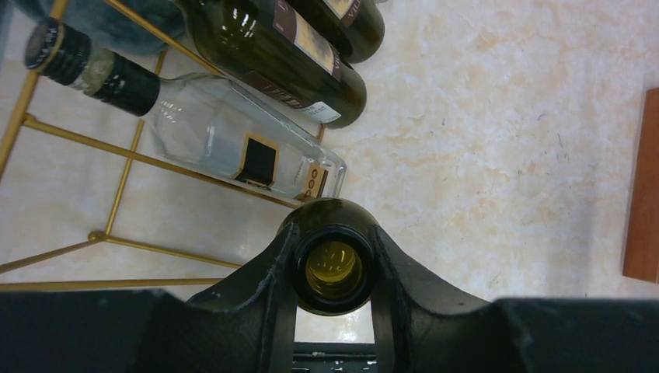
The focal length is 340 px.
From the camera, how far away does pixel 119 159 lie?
13.87 inches

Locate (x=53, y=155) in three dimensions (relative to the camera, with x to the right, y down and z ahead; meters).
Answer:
(-0.283, -0.031, 0.334)

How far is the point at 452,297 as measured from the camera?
0.071 meters

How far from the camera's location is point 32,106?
33.0 cm

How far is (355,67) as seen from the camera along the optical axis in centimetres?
44.0

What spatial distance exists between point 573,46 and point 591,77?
0.209ft

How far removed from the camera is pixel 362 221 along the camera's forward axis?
130mm

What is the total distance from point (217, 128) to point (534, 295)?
0.536 metres

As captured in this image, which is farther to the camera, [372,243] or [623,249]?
[623,249]

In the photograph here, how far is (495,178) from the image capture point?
0.504 metres

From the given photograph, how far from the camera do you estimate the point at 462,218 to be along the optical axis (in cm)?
48.4

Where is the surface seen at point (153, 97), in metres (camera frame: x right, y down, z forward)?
(-0.107, -0.052, 0.196)

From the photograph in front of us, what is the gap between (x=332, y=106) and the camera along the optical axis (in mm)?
336

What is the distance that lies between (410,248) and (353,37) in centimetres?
27.6

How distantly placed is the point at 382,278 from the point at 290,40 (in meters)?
0.226

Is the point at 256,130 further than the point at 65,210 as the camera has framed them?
No

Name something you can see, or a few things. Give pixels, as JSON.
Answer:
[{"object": "clear bottle", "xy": [233, 136]}]

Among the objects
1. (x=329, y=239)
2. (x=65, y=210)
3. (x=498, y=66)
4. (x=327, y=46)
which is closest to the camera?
(x=329, y=239)
